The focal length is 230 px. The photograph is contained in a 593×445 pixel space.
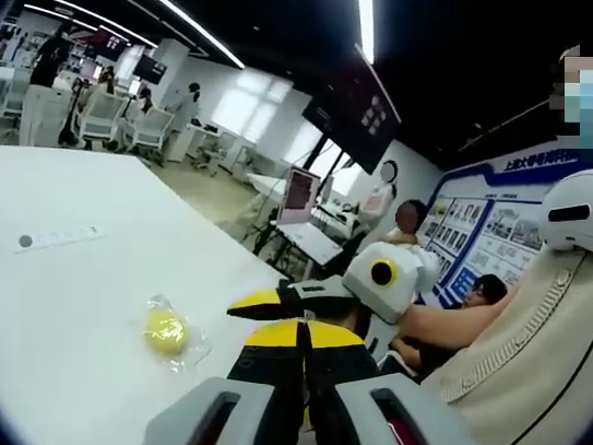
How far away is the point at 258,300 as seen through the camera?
0.19 m

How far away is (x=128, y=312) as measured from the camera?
1.066 feet

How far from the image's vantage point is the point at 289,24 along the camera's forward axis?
7.913 ft

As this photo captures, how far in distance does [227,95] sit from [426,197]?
16.547ft

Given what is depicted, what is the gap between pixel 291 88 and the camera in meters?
4.57

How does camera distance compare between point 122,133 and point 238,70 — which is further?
point 238,70

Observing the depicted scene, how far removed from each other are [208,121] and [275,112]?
170.5 centimetres

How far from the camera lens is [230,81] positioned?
15.568 ft

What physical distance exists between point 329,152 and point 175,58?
5065mm

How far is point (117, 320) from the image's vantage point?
29.2 cm

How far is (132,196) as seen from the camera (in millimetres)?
671

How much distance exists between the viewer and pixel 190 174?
3.71 meters

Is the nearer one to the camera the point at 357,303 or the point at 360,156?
the point at 357,303

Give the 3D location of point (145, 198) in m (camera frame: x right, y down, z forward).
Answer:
(-0.557, -0.083, 0.720)

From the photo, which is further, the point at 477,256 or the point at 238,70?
the point at 238,70

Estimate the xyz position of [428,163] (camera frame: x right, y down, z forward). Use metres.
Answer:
(2.677, -1.177, 4.030)

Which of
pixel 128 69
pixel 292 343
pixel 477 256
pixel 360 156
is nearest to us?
pixel 292 343

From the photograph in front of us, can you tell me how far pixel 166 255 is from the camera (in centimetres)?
54.7

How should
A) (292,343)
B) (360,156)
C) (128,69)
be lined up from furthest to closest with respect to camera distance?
1. (128,69)
2. (360,156)
3. (292,343)

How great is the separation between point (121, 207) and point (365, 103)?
97.3cm

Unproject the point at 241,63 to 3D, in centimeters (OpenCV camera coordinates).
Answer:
(-136.6, -383.8, 456.6)

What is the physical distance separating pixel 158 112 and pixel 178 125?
0.71 metres

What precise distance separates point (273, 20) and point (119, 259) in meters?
3.66
